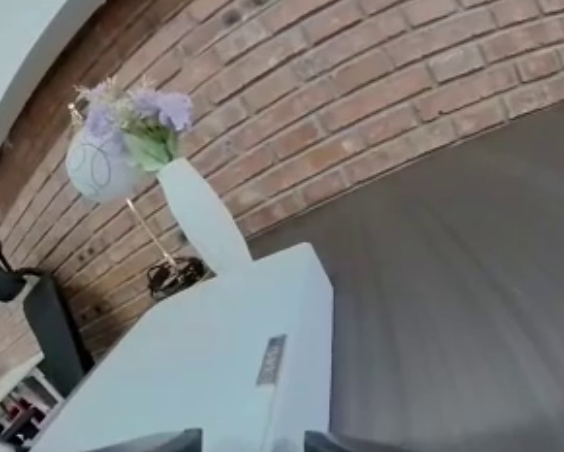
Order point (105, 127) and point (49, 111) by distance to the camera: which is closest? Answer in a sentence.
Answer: It's point (105, 127).
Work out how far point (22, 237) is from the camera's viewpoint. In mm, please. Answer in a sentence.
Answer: The depth is 878 mm.
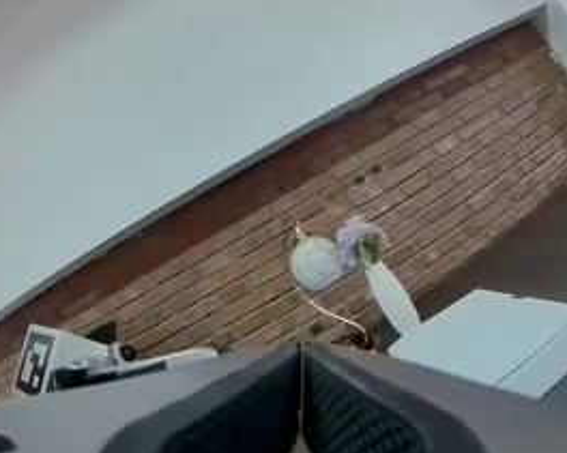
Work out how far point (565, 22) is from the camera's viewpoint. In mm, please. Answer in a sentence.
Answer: The depth is 930 mm.
